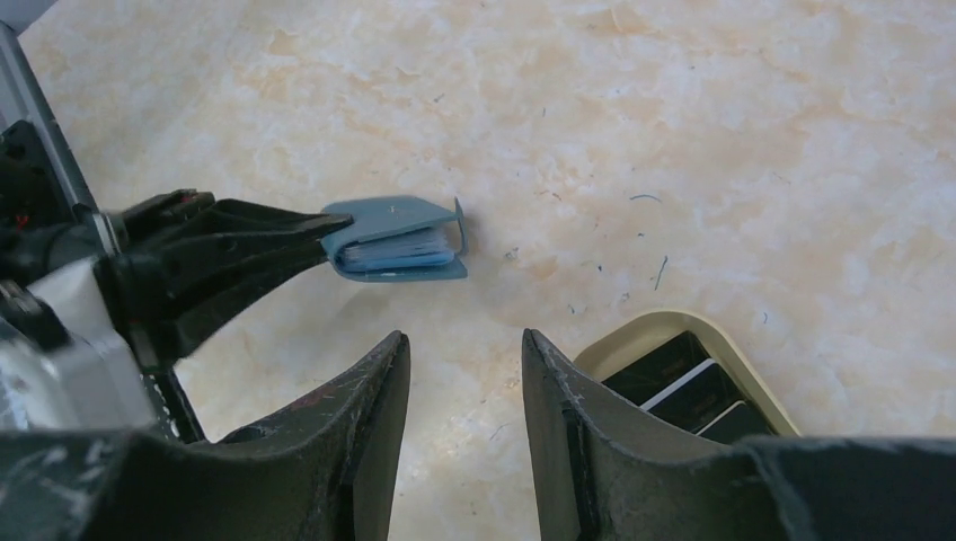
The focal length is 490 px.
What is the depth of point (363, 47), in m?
0.44
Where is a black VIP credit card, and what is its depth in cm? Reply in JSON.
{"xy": [655, 371], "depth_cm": 28.4}
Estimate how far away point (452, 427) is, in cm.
32.4
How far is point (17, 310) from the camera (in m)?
0.17
